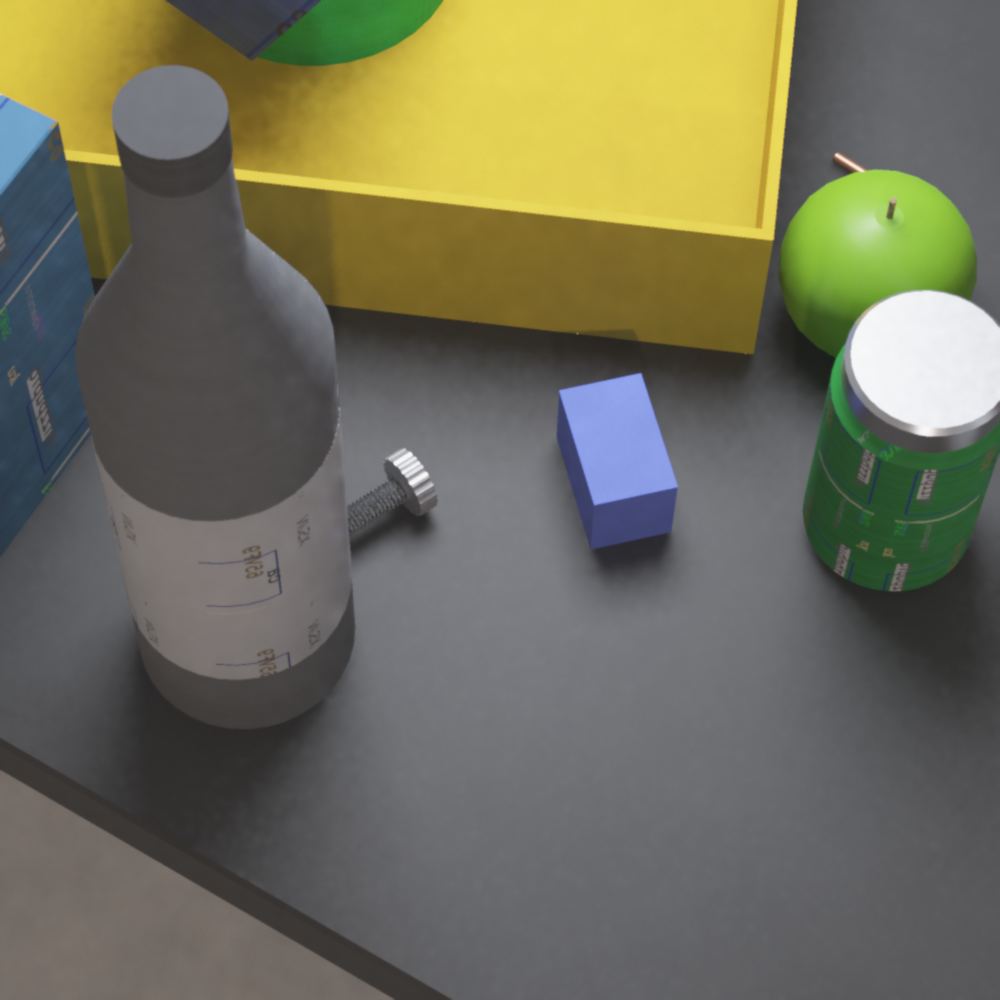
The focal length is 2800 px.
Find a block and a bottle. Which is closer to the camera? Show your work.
Block: pixel (616, 461), depth ≈ 98.1 cm
Bottle: pixel (216, 427), depth ≈ 79.6 cm
Depths: 79.6 < 98.1
Answer: bottle
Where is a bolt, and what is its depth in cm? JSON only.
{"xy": [395, 491], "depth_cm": 99.5}
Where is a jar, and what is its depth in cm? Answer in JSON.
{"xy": [906, 441], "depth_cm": 90.4}
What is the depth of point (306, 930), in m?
0.940
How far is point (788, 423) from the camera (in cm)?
102.8
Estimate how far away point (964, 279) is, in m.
1.001
